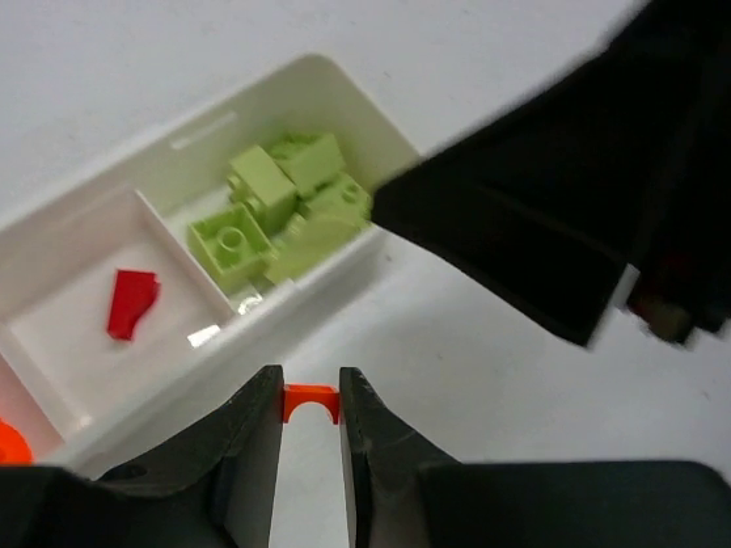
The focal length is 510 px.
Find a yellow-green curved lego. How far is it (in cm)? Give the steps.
Position in the image: (228, 243)
Endpoints: (210, 217), (251, 278)
Span in the image = √((251 − 210)² + (278 − 217)²) = 73 px
Actual span ≈ 3.6 cm
Depth = focal length × actual span / span in the image = 510 × 3.6 / 73 = 25.2 cm
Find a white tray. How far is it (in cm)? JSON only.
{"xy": [13, 308], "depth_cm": 24.3}
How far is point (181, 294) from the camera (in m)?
0.265
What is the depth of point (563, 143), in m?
0.123
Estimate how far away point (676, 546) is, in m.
0.031
